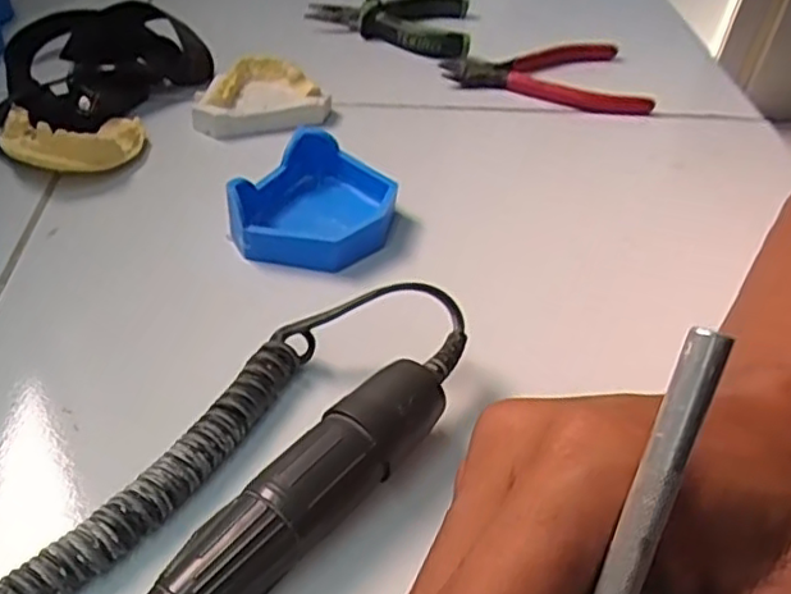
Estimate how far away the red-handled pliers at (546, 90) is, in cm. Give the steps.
Edges: (440, 65), (655, 106)
Actual size across the view: about 14.4 cm
Size in pixels = sqrt((655 - 440)^2 + (106 - 65)^2) = 219 px
Focal length: about 760 px
Distance = focal length * actual size / size in pixels = 760 * 14.4 / 219 = 50.0 cm
